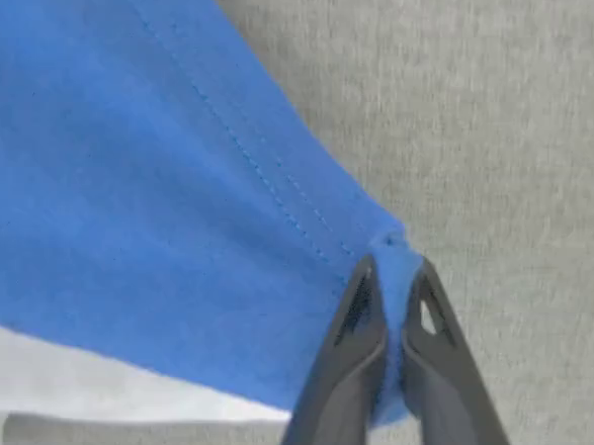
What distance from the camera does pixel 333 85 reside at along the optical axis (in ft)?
0.449

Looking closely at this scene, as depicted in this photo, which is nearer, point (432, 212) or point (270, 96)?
point (270, 96)

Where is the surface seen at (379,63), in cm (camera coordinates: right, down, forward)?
(2.2, -4.4, 13.4)

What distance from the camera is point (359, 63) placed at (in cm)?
13.5

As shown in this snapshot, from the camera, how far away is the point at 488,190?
0.469 ft

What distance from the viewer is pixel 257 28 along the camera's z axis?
136 mm

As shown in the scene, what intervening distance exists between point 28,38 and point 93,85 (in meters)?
0.021

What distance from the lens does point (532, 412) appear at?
7.00 inches

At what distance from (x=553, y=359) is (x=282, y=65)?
5.37 inches

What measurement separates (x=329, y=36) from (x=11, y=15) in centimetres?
8.0

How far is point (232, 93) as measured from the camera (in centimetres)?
12.4

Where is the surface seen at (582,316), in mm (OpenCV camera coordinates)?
(99, 33, 162)

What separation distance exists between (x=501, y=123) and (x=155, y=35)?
9.5 cm

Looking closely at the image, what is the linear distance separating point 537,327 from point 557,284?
0.017 metres

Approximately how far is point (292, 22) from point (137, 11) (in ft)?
0.127

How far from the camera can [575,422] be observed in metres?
0.179

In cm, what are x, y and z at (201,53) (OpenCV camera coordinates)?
(-2.3, -4.2, 12.9)

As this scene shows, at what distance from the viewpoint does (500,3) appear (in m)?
0.128

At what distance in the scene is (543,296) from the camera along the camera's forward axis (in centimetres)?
16.0
